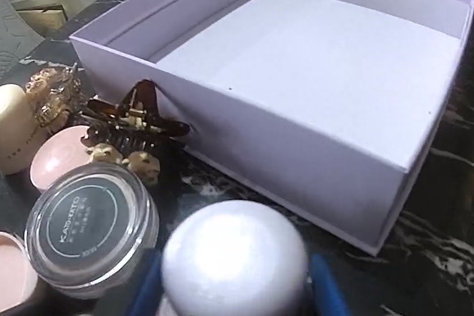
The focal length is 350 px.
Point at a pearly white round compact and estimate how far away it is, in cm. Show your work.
Pixel: (235, 262)
Edge pixels: (162, 280), (303, 295)
Span in pixels = sqrt((303 - 162)^2 + (295 - 280)^2) = 142 px
Actual span ≈ 4.5 cm
Distance from the camera = focal length * actual span / span in pixels = 350 * 4.5 / 142 = 11.1 cm
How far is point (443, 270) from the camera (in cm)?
13.4
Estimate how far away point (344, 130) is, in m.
0.193
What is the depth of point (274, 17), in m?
0.286
